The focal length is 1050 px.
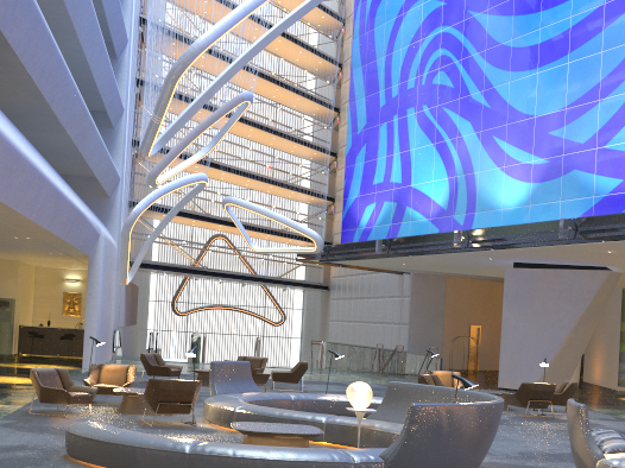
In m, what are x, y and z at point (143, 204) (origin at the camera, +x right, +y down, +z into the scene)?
(-5.29, -0.91, 32.81)

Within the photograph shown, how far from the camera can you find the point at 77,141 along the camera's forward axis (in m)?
27.0

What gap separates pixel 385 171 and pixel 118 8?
11.3 metres

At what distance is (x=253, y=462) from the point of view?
35.6 ft

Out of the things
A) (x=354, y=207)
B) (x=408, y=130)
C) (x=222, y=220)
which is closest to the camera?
(x=408, y=130)

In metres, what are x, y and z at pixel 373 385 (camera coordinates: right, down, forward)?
(1.85, 4.58, 31.74)

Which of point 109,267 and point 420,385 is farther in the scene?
point 109,267

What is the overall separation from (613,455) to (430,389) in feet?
10.3

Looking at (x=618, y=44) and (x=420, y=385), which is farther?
(x=618, y=44)

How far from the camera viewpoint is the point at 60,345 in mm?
38290

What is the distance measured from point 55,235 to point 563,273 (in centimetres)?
1716

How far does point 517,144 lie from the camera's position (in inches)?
1256

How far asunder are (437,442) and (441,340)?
118ft

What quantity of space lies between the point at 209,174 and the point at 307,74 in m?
9.79

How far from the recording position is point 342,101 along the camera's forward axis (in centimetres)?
6133

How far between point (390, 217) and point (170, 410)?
75.3ft

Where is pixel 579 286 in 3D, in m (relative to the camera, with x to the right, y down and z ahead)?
(8.35, 1.69, 33.69)

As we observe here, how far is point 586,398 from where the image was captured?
31787 mm

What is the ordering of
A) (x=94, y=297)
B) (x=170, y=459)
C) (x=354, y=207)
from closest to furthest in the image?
(x=170, y=459), (x=94, y=297), (x=354, y=207)

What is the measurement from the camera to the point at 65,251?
30.0 metres

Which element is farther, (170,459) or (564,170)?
(564,170)

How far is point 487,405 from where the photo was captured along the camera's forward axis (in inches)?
478

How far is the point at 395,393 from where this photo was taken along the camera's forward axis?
15.5 metres
